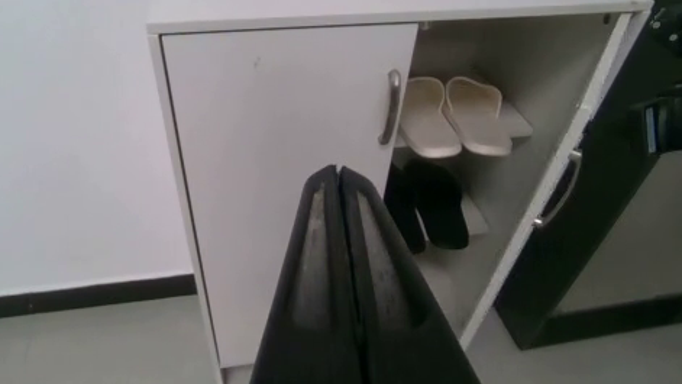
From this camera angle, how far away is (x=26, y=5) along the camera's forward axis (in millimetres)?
648

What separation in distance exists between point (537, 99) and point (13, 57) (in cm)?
79.6

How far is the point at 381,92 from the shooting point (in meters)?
0.53

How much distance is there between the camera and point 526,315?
1091 mm

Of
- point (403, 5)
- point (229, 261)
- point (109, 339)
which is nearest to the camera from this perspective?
point (403, 5)

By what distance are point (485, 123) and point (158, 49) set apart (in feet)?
1.62

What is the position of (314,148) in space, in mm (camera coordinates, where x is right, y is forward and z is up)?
(-32, 557, 51)

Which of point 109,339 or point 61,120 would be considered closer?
point 61,120

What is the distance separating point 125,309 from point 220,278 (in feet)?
1.87

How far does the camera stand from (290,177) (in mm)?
578

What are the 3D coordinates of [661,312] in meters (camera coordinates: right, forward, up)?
(0.770, 1.212, -0.292)

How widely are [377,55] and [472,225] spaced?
0.51m

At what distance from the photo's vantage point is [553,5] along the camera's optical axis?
20.34 inches

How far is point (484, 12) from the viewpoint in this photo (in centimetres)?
49.5

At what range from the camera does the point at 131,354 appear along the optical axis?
1027 millimetres

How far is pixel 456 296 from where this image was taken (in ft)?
3.46

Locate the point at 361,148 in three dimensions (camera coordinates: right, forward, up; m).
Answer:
(0.023, 0.578, 0.052)

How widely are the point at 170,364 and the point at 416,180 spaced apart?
2.192 feet

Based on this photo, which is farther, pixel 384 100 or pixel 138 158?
pixel 138 158

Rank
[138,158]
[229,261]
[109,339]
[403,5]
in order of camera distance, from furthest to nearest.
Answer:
[109,339]
[138,158]
[229,261]
[403,5]

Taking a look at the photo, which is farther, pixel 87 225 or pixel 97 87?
pixel 87 225

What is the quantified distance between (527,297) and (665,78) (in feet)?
1.76

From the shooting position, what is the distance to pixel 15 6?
2.116 feet
